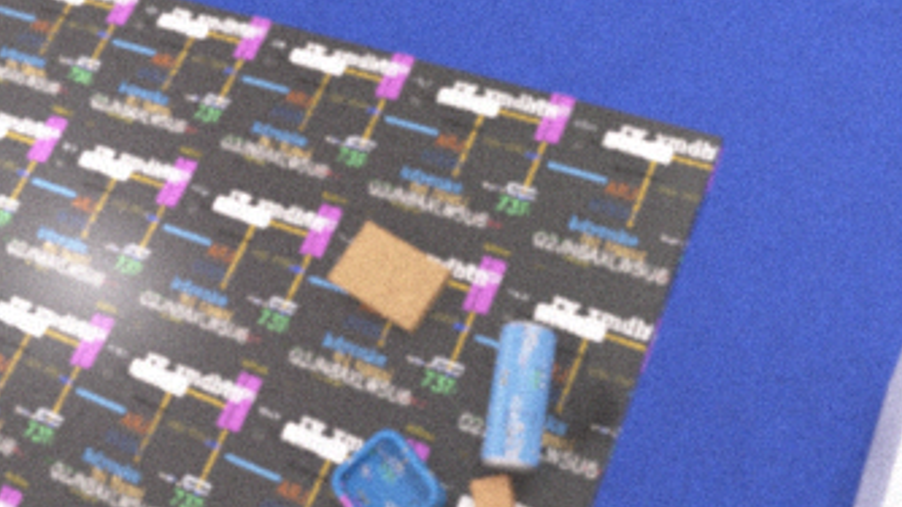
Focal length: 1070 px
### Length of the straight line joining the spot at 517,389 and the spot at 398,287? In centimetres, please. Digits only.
18.4

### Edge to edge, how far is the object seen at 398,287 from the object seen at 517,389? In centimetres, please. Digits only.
8.9

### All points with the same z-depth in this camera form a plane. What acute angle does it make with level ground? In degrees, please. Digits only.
26

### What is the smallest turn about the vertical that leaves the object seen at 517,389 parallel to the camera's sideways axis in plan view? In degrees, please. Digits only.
80

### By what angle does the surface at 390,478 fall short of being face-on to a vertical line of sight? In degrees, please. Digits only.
0

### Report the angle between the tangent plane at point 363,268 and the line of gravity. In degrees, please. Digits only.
90

